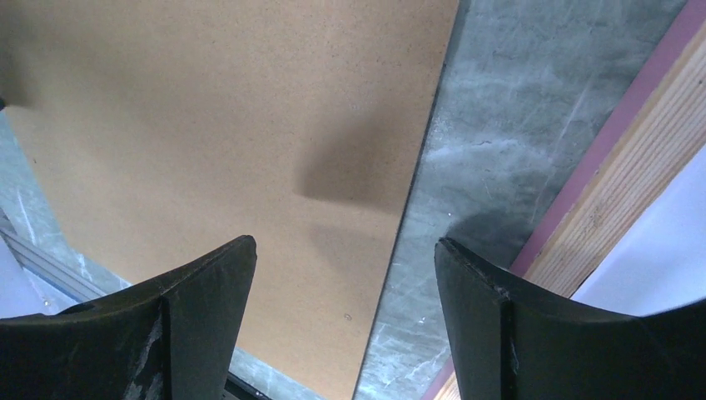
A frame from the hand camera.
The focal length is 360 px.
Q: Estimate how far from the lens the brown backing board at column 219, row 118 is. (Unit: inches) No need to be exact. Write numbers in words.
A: seven inches
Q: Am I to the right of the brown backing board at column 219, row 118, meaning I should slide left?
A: yes
